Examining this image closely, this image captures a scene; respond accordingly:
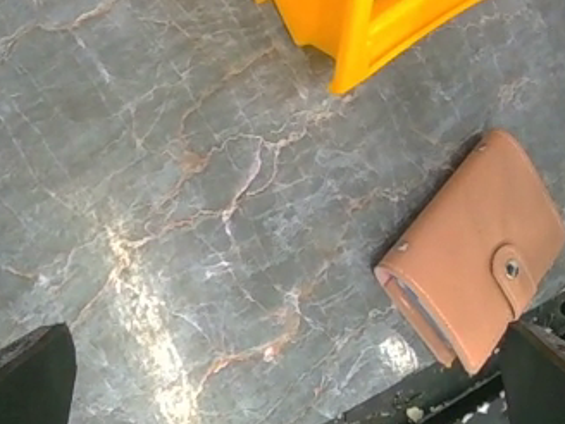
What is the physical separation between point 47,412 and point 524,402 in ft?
0.28

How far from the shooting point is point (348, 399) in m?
0.35

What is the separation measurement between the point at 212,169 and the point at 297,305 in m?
0.07

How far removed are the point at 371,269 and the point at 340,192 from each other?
41 mm

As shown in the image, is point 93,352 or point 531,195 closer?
point 93,352

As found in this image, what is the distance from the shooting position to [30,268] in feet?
0.94

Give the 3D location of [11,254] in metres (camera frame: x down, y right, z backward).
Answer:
(0.016, -0.102, -0.283)

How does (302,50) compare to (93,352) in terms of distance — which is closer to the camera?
(93,352)

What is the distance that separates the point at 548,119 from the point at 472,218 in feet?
0.31

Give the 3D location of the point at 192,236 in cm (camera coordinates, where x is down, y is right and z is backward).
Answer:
(1.1, -3.8, -31.8)

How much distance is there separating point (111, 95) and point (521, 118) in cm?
23.1

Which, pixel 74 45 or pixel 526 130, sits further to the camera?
pixel 526 130

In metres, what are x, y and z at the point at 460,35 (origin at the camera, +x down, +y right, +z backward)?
(-0.093, 0.094, -0.395)

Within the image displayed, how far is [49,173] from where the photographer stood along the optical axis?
11.46 inches

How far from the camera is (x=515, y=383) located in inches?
5.40

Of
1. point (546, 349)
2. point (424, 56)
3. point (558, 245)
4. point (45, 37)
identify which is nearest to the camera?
point (546, 349)

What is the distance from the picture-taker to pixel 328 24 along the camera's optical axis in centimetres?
30.9

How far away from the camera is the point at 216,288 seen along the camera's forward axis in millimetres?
323

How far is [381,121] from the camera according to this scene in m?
0.37

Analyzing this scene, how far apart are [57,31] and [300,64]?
0.11 m

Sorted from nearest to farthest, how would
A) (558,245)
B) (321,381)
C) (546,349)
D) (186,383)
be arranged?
(546,349) → (186,383) → (321,381) → (558,245)

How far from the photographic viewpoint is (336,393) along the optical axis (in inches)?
13.85

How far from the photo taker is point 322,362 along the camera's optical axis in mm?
348
